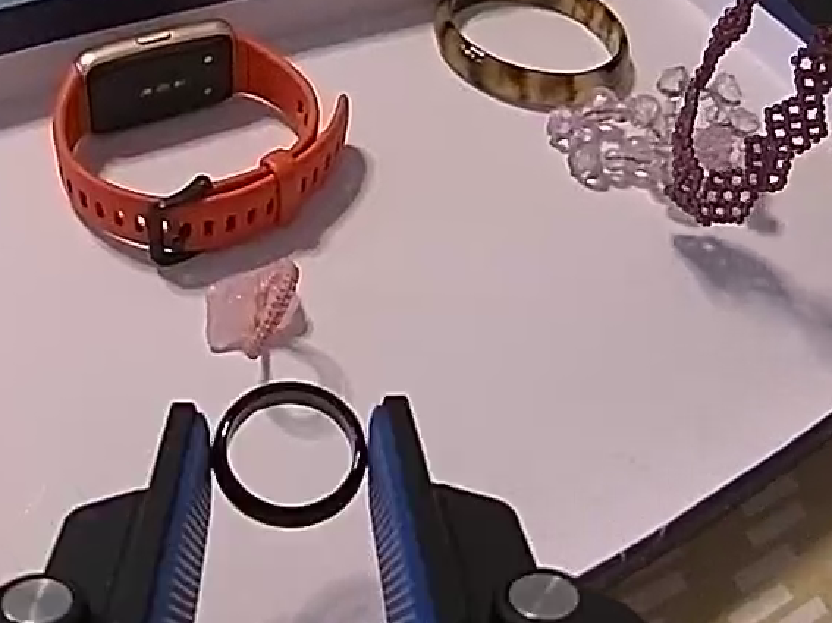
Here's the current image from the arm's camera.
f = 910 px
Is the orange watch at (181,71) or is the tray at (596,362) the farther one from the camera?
orange watch
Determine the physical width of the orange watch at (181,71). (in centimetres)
7
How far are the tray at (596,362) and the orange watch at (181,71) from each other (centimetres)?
13
